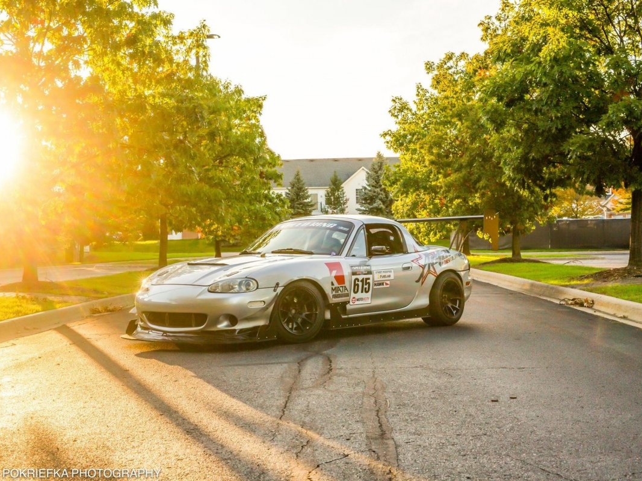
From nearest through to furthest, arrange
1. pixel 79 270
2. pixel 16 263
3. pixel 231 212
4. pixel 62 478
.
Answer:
pixel 62 478
pixel 231 212
pixel 79 270
pixel 16 263

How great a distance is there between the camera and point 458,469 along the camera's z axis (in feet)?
12.0

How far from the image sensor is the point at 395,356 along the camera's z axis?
7.21 meters

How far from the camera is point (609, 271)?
1617 cm

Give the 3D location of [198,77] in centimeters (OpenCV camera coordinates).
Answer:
(-356, -474, 2075)

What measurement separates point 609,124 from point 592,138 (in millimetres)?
492

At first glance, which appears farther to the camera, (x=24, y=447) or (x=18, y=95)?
(x=18, y=95)

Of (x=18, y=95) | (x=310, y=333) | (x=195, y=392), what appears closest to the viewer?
(x=195, y=392)

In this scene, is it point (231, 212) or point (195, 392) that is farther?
point (231, 212)

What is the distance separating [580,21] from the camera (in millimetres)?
15570

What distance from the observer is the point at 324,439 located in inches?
166

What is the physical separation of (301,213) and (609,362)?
68322mm

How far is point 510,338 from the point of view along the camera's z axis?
8.49 metres

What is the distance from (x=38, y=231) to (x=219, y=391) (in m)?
11.7

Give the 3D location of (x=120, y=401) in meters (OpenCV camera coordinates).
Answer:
(-1.48, 1.19, 5.27)

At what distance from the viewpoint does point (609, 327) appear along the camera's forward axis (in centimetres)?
948

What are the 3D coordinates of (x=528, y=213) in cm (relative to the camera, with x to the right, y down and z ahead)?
(766, -101, 2616)

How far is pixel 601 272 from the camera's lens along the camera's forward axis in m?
16.5

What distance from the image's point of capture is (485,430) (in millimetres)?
4408

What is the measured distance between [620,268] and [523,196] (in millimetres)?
9872

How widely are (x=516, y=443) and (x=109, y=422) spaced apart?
2.57m

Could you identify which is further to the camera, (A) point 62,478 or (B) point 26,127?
(B) point 26,127

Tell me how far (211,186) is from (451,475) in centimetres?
1969
